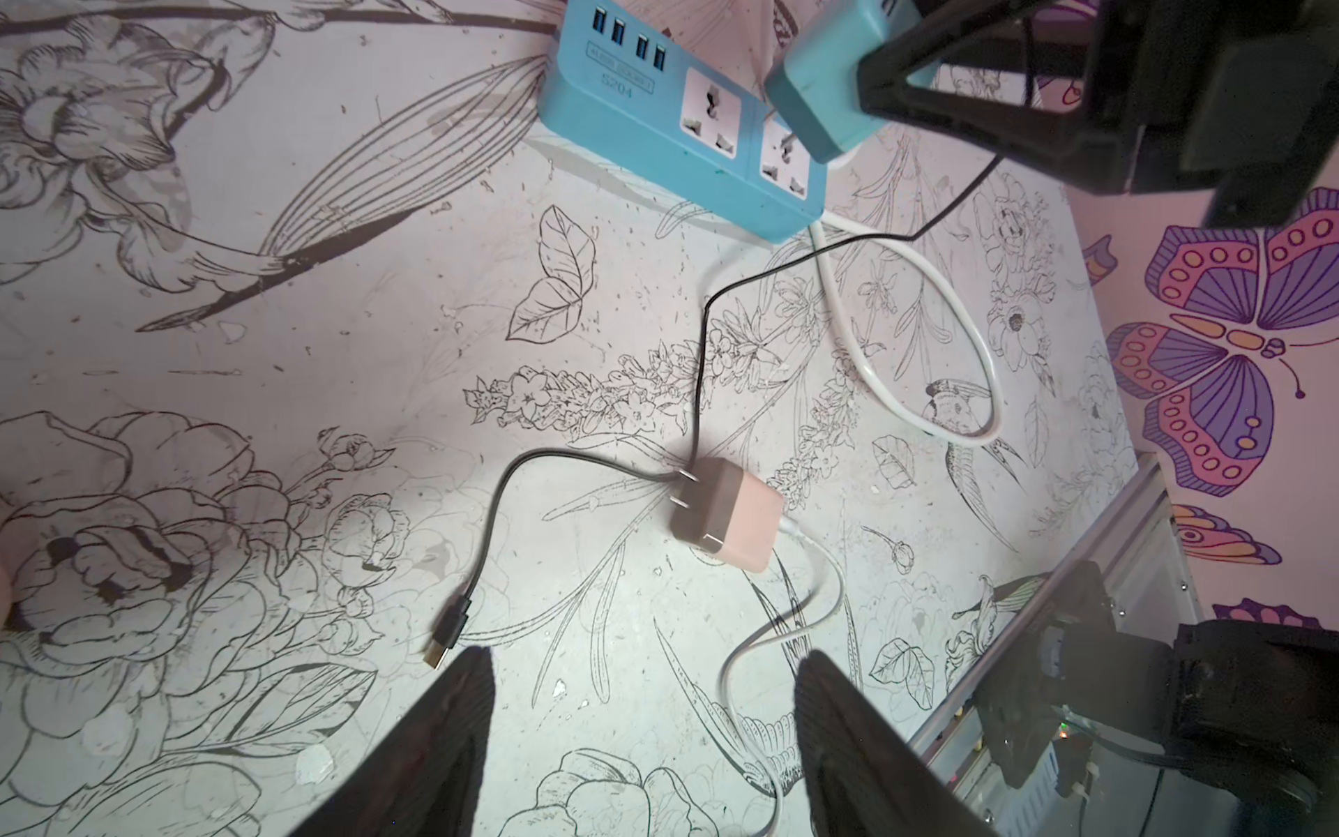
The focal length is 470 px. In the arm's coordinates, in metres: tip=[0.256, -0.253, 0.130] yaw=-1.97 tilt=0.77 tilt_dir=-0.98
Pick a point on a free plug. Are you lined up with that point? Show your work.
Free plug: pixel (445, 630)
Where the gripper would land if lowered straight down: (515, 579)
Error right in the image ≈ -0.026 m
Error up in the image ≈ -0.014 m
Image right, in the arm's axes = (cos(yaw), sin(yaw)) = (cos(-1.97), sin(-1.97)) = (-0.389, -0.921)
Image up, in the arm's axes = (-sin(yaw), cos(yaw)) = (0.921, -0.389)
Move = error right × image right + error up × image up = -0.026 × (-0.389, -0.921) + (-0.014) × (0.921, -0.389) = (-0.003, 0.029) m
New position = tip + move = (0.256, -0.253) + (-0.003, 0.029) = (0.253, -0.224) m
Distance to move = √((-0.003)² + 0.029²) = 0.029 m
Lined up (within 0.02 m)? 0.029 ≥ 0.02, so no
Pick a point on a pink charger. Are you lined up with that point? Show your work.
Pink charger: pixel (724, 515)
Where the gripper would land if lowered straight down: (515, 579)
Error right in the image ≈ 0.089 m
Error up in the image ≈ 0.023 m
Image right, in the arm's axes = (cos(yaw), sin(yaw)) = (cos(-1.97), sin(-1.97)) = (-0.389, -0.921)
Image up, in the arm's axes = (-sin(yaw), cos(yaw)) = (0.921, -0.389)
Move = error right × image right + error up × image up = 0.089 × (-0.389, -0.921) + 0.023 × (0.921, -0.389) = (-0.013, -0.091) m
New position = tip + move = (0.256, -0.253) + (-0.013, -0.091) = (0.243, -0.344) m
Distance to move = √((-0.013)² + (-0.091)²) = 0.092 m
Lined up (within 0.02 m)? 0.092 ≥ 0.02, so no
